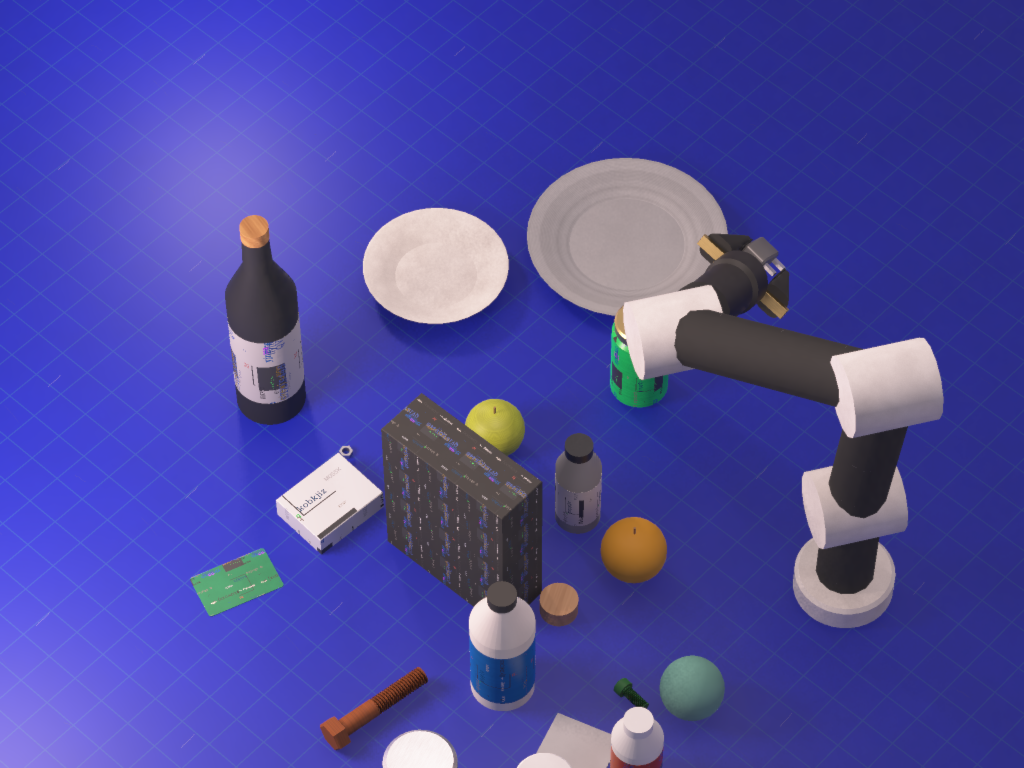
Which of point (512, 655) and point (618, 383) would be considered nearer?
point (512, 655)

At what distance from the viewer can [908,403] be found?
3295 millimetres

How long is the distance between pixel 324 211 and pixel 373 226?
0.060 metres

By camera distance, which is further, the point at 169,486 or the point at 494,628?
the point at 169,486

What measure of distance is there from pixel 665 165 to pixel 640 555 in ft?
1.829

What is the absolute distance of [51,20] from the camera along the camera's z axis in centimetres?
415.1

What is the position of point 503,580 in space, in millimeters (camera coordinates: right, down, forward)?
(-9, 201, 3578)

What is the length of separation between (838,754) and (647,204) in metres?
0.737

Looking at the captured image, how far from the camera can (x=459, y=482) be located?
3510 millimetres

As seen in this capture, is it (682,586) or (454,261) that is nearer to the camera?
(682,586)

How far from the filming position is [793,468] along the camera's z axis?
12.377 ft

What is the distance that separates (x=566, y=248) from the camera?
394.2 centimetres

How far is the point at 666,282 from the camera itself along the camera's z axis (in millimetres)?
3912

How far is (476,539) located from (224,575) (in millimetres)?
304

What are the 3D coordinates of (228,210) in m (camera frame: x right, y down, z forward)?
(-0.323, -0.198, 3.983)

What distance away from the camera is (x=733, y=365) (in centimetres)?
342.5

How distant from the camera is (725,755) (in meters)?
3.567

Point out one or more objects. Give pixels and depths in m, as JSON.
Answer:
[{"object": "bottle", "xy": [264, 331], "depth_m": 3.670}, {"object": "plate", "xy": [621, 232], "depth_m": 3.957}]
